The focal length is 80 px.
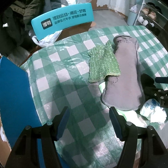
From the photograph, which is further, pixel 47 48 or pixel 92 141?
pixel 47 48

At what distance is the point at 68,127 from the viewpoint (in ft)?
0.500

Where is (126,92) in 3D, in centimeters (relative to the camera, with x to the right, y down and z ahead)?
(9.0, 1.7, 15.2)

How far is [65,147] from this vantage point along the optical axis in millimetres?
132

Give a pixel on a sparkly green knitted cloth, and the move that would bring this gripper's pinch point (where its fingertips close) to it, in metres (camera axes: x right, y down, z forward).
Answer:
(103,64), offset (0.034, -0.083, 0.040)

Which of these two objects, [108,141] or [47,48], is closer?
[108,141]

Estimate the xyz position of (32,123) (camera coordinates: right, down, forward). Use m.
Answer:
(-0.108, 0.080, 0.124)

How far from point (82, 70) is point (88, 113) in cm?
11.0

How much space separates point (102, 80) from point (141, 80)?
109 millimetres

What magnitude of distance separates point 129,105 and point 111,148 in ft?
0.364

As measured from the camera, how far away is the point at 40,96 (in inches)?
6.74

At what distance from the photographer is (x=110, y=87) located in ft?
0.531

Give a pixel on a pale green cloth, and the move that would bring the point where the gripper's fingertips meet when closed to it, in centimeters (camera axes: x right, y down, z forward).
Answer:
[131,115], offset (9.6, 2.9, 1.5)

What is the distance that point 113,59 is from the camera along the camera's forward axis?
158 millimetres

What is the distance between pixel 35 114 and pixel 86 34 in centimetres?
27.9

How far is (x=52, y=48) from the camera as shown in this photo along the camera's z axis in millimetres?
218

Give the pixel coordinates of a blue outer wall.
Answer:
(13, 90)

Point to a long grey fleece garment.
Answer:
[124,77]

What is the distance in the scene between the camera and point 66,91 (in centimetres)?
18.4

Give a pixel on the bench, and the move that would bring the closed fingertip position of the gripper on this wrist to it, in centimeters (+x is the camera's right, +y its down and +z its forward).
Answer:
[66, 83], offset (-5.1, -4.3, 6.3)

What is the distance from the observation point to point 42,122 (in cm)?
15.4
